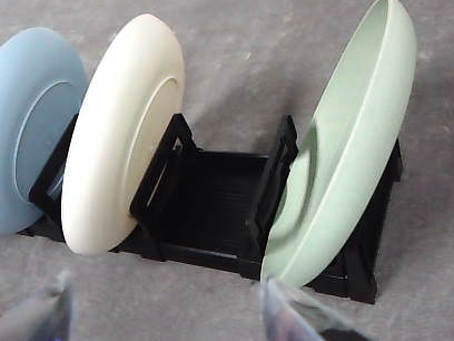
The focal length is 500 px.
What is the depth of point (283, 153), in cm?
39.6
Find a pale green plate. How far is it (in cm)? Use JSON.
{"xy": [346, 146], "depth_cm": 23.6}
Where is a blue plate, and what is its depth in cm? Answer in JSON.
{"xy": [28, 93], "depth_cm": 42.8}
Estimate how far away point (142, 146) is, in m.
0.376
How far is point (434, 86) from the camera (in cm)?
43.5
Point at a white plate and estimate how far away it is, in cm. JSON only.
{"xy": [134, 94], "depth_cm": 33.1}
